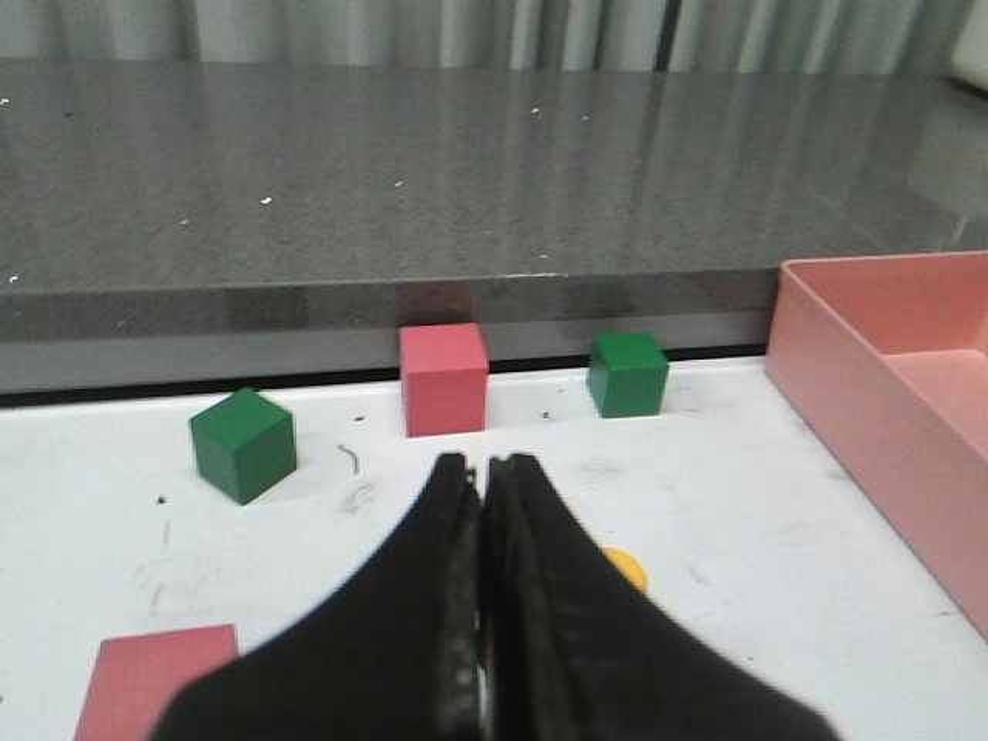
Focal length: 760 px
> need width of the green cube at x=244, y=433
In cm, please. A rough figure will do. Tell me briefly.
It measures about 7 centimeters.
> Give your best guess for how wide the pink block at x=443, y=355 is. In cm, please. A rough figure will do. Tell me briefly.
Probably around 6 centimeters.
